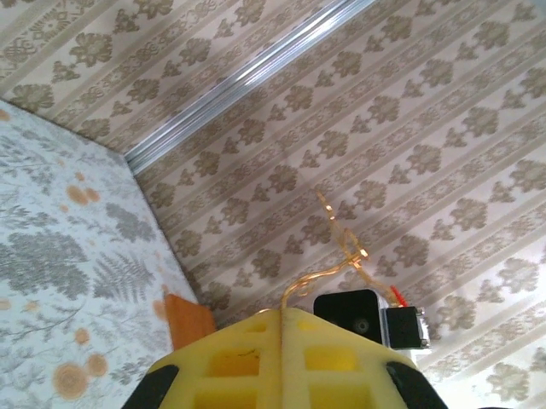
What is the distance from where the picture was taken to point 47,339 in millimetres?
355

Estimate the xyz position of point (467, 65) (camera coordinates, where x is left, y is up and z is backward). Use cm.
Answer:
(-41.3, 30.1, -70.8)

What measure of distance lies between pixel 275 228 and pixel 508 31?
0.653 m

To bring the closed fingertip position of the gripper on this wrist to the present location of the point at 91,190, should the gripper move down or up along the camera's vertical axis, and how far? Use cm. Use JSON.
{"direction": "up", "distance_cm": 6.1}

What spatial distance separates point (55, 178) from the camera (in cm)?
52.7

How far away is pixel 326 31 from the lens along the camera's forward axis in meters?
0.788

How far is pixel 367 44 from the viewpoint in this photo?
2.514ft

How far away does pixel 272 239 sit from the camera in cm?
74.2

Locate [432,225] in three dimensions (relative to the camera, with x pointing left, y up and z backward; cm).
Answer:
(-31.7, -4.1, -67.3)

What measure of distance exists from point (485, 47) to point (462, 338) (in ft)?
1.986

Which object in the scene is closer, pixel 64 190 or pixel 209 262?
pixel 64 190

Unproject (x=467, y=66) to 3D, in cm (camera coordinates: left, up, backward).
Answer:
(-41.3, 29.7, -70.7)

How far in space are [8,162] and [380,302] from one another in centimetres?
52.1

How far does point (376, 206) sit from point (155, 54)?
0.535m

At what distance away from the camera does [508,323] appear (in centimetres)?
61.3

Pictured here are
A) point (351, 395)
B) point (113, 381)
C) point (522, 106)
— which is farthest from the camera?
point (522, 106)

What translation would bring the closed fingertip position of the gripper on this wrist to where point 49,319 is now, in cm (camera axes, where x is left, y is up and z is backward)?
(25.8, -9.5, -27.7)

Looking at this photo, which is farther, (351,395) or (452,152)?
(452,152)

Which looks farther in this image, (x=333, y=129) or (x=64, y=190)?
(x=333, y=129)

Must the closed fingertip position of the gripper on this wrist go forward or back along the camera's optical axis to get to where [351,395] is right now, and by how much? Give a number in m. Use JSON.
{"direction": "back", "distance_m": 0.034}

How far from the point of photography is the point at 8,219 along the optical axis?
1.319ft

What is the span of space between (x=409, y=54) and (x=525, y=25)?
23.2cm

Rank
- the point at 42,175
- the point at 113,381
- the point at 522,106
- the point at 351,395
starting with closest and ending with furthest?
1. the point at 351,395
2. the point at 113,381
3. the point at 42,175
4. the point at 522,106

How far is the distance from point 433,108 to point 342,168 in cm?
23.2

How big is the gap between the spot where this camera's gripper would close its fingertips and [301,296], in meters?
0.634

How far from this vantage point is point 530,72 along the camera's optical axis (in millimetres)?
674

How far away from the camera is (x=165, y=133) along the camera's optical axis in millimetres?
816
